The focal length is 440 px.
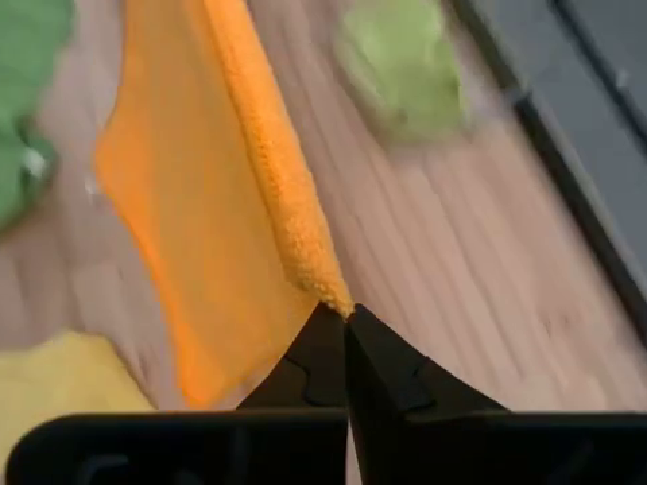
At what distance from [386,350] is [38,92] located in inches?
21.87

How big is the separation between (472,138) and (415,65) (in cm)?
10.7

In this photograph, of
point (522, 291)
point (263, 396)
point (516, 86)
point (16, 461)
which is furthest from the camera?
point (516, 86)

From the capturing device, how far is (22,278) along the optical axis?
426 millimetres

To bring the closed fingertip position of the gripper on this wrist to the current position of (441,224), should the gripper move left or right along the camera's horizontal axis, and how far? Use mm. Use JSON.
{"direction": "right", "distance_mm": 121}

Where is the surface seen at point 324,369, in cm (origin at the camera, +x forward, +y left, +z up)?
(7.1, 0.0, -2.1)

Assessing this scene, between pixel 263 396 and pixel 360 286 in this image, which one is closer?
pixel 263 396

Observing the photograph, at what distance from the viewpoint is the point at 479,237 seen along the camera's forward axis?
484 mm

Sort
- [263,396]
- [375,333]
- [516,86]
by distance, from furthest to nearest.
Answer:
[516,86], [375,333], [263,396]

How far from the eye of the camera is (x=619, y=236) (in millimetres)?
481

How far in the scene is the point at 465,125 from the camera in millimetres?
521

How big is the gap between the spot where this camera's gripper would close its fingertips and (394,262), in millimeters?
365

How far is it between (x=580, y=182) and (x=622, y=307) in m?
0.142

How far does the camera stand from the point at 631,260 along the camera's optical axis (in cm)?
47.5

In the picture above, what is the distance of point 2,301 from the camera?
41.8cm

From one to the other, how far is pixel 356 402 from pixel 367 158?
0.432 meters

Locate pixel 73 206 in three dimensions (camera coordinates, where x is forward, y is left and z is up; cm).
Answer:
(45.1, 26.3, 3.7)

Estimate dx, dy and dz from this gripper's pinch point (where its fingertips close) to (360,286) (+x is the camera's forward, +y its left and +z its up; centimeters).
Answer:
(34.8, -3.1, -2.6)

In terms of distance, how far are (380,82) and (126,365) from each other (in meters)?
0.411

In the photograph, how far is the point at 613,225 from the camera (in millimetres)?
483

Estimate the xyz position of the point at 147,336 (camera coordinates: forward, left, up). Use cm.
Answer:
(42.3, 17.2, -9.2)

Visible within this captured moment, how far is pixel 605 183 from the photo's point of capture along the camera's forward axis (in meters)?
0.571

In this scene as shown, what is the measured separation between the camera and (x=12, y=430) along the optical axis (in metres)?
0.373

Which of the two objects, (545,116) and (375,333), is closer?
(375,333)

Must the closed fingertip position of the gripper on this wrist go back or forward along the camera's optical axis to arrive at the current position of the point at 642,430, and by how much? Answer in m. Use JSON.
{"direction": "back", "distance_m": 0.072}

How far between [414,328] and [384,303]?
1.51 inches

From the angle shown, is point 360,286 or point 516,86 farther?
point 516,86
